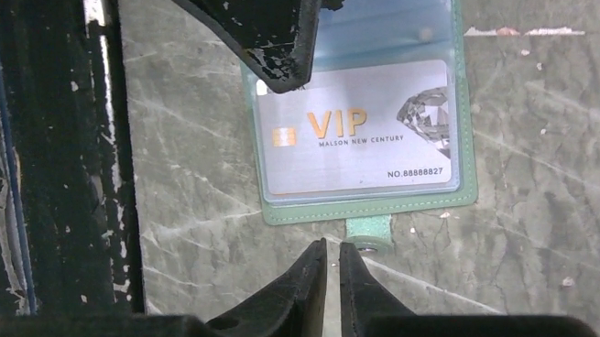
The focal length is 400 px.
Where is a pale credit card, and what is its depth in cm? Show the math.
Position in the image: (357, 134)
Opposite edges: (262, 142), (454, 121)
Span in the image = √((454 - 262)² + (142 - 121)²) = 193 px
Physical span ≈ 8.8 cm
Distance from the camera = focal length · physical span / span in the image = 400 · 8.8 / 193 = 18.2 cm
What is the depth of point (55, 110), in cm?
20.7
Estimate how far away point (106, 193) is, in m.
0.213
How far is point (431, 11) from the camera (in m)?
0.169
